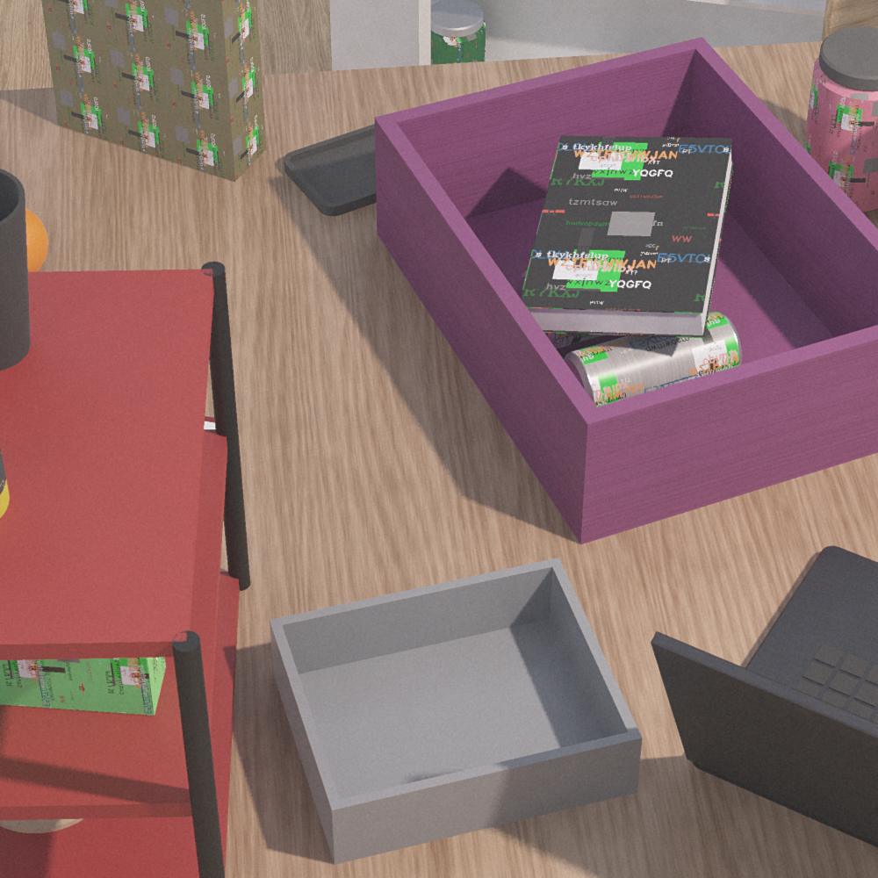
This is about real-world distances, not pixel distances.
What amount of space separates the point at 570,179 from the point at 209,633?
587mm

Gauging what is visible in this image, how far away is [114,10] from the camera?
197.2 centimetres

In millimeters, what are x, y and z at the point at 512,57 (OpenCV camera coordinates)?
(103, -535, 3274)

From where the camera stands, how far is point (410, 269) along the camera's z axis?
1919 mm

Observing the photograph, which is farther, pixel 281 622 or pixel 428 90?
pixel 428 90

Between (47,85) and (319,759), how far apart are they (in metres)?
1.949

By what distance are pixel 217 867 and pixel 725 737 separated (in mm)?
329

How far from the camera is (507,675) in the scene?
1.614m

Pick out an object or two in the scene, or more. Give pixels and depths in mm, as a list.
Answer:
- can (653,361): 1784 mm

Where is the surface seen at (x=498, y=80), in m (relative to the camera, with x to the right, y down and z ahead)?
(0.054, -0.330, 2.147)

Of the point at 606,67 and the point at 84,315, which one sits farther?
the point at 606,67

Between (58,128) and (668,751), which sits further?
(58,128)

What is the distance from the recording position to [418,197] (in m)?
1.847

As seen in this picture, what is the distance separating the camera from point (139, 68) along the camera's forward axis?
200.1 centimetres

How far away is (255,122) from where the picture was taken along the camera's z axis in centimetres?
203.1

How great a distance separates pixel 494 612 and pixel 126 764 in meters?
0.351

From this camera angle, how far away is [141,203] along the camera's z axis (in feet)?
6.600

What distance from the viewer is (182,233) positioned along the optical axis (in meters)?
1.980
